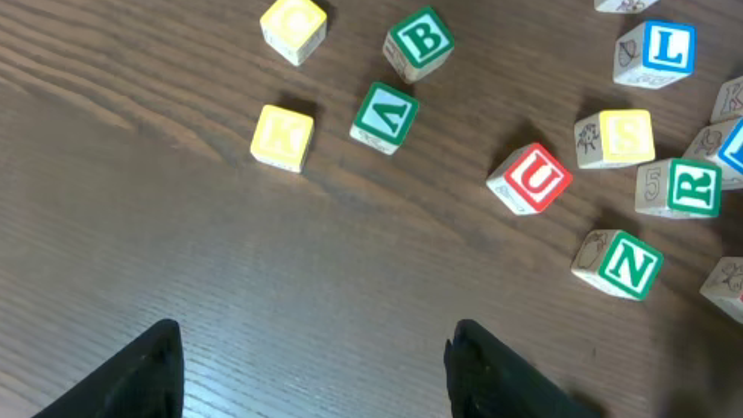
Input: As the camera sees it, are both 'the gripper isn't left of the blue-lettered block at column 658, row 46' and 'the blue-lettered block at column 658, row 46 isn't right of the gripper' true?
Output: no
Input: Suppose a camera move to centre the cube at column 614, row 134 is too small. Which side of centre will the cube at column 614, row 134 still be on, right or left?
Output: right
Input: If you cut the photo in half but wanted to keep the cube at column 614, row 134, which half would you keep, left or right?
Output: right
